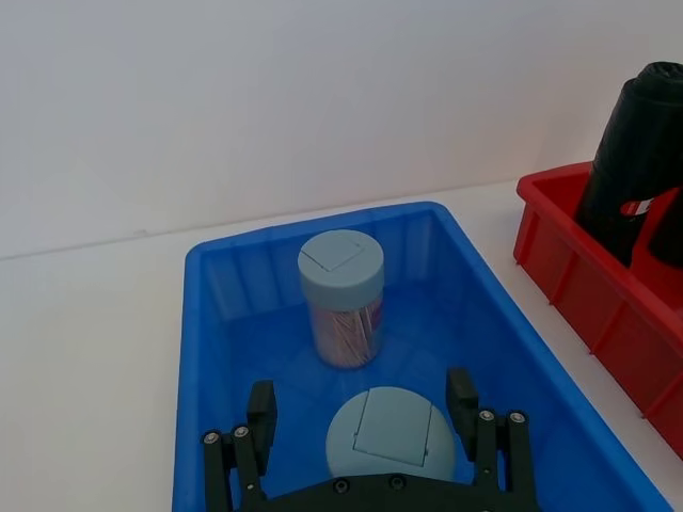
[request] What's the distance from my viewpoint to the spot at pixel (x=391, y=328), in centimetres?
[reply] 29.6 cm
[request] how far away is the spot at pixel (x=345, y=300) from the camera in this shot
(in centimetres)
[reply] 22.1 cm
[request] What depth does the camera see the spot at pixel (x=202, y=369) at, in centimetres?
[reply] 19.9 cm
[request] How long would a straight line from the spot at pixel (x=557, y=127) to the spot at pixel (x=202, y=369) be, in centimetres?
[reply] 39.3 cm
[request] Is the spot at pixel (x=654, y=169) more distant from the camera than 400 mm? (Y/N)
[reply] N
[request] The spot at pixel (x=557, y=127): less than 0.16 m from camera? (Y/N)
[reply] N
